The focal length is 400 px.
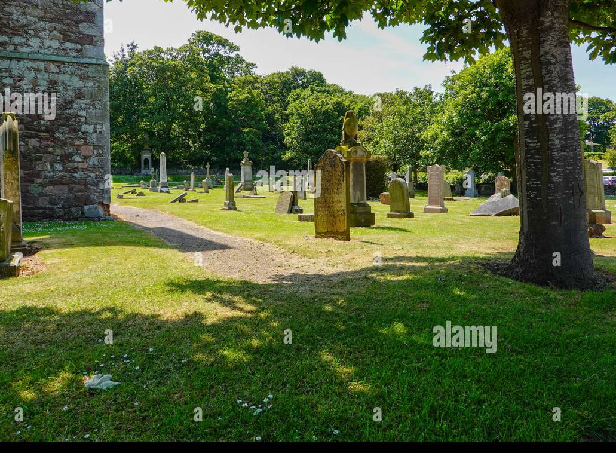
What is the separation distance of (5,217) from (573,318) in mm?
7691

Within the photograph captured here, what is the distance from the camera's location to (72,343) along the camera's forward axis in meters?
3.70

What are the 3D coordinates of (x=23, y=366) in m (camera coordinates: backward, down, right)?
(-3.23, 1.15, -2.36)

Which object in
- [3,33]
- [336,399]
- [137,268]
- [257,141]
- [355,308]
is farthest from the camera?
[257,141]

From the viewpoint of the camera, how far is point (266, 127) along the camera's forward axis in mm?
59326

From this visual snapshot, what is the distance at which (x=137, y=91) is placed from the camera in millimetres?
51647

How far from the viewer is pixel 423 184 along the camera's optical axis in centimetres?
3982

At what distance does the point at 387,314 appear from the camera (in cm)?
450

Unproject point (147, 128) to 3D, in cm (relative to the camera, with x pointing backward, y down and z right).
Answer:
(-5054, -1279, -2104)

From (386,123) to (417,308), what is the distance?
4014cm

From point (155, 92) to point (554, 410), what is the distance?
56.7 meters

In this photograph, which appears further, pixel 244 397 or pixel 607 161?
pixel 607 161

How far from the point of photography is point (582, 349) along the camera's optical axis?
366cm

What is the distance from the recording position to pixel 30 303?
15.9 ft

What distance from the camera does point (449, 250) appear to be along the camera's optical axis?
334 inches

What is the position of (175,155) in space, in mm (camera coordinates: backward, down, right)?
(-56032, -10309, -19141)

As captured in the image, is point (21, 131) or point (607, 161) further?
point (607, 161)

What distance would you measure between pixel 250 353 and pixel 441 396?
1594 millimetres

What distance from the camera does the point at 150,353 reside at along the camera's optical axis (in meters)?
3.53

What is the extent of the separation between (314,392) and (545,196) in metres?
4.37

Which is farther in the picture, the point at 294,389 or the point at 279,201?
the point at 279,201

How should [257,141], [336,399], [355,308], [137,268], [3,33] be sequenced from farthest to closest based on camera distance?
[257,141] → [3,33] → [137,268] → [355,308] → [336,399]
